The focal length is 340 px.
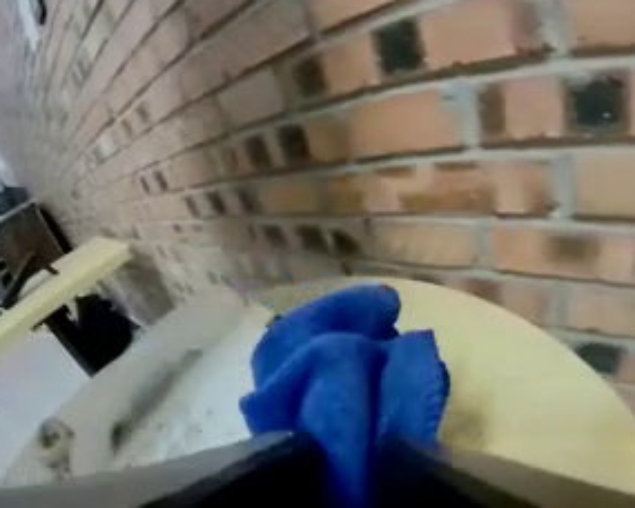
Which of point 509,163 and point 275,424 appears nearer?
point 275,424

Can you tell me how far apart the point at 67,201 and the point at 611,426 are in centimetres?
197.7

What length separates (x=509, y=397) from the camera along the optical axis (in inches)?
7.67

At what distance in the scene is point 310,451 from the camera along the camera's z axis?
94mm

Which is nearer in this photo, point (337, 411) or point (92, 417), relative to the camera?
point (337, 411)

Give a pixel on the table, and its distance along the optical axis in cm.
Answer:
(538, 397), 18.5 cm

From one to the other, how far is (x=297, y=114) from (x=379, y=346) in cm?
29.2

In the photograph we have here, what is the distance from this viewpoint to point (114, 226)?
3.529 ft

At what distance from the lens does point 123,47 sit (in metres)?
0.477

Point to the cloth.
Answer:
[348,384]

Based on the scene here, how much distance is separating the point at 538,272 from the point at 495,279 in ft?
0.139

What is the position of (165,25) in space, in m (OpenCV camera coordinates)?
(-0.205, -0.303, 0.387)

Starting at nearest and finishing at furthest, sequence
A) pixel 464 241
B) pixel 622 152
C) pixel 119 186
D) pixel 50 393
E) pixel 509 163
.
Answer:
pixel 622 152
pixel 509 163
pixel 464 241
pixel 119 186
pixel 50 393

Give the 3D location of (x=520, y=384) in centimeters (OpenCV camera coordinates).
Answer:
(14.0, 9.0, 19.9)

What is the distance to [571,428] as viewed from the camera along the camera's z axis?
0.157 m

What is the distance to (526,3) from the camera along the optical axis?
0.545 feet

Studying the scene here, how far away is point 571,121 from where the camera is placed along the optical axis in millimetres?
187

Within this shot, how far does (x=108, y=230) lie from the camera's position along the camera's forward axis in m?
1.182

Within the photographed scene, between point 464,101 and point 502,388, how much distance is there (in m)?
0.214
